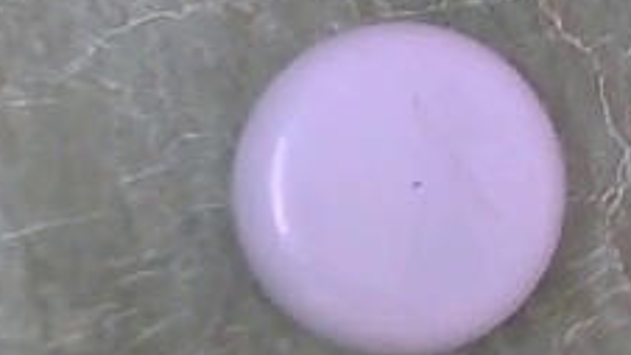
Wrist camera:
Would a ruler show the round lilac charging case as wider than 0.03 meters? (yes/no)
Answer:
yes
